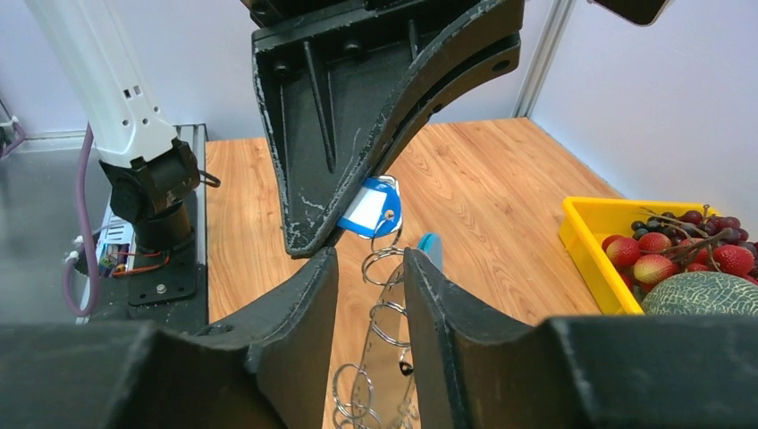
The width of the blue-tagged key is 0.8 in.
